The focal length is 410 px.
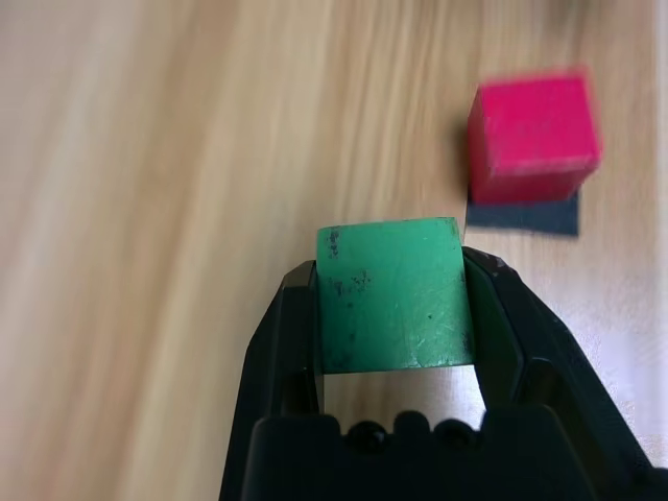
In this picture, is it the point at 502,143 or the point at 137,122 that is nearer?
the point at 502,143

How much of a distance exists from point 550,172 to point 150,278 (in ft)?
0.629

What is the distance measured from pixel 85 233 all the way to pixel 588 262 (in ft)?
0.826

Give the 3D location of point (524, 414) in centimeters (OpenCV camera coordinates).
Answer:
(2.9, 2.4, 6.1)

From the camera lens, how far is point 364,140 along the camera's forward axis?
0.215 metres

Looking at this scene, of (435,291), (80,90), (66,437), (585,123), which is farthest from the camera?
(80,90)

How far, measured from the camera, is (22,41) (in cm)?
26.0

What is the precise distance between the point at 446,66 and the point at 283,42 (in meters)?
0.094

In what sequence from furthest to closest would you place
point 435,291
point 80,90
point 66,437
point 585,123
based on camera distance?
1. point 80,90
2. point 66,437
3. point 585,123
4. point 435,291

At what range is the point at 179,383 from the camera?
0.195 meters

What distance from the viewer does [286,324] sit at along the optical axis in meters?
0.094

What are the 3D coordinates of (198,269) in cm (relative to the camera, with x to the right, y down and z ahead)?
(-6.8, 0.9, 20.8)

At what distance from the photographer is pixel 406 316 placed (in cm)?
11.3

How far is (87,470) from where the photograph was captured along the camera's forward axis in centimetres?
19.1

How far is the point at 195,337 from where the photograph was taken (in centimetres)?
20.0

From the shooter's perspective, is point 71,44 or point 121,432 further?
point 71,44

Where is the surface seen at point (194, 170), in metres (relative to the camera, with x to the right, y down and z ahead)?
(-0.076, -0.045, 0.224)

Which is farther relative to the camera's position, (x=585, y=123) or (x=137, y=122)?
(x=137, y=122)

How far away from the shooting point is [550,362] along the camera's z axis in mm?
79

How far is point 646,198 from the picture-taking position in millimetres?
186

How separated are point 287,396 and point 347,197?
14.0 centimetres

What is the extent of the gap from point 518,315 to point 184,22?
0.258m

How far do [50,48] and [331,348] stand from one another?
27.4cm
